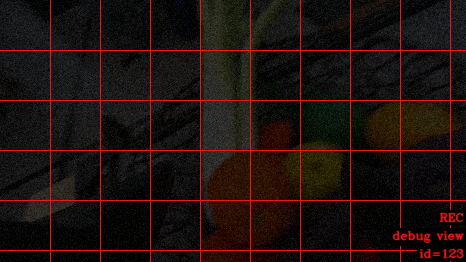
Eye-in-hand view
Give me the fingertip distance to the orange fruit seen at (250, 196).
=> Close to 2.1 inches.
